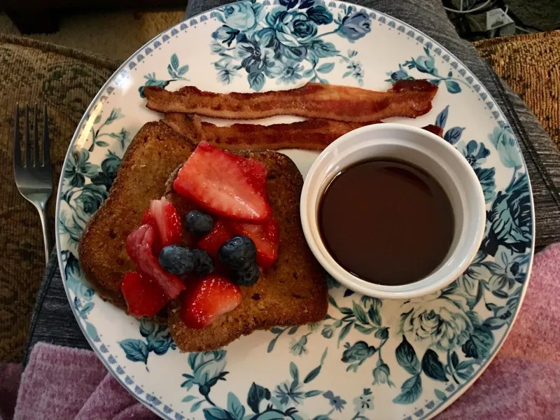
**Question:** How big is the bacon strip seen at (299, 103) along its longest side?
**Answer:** Somewhere around 15.6cm.

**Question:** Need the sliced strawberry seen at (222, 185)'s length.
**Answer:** around 4.8cm

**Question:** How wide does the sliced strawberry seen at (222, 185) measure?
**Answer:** Looks like 3.0cm.

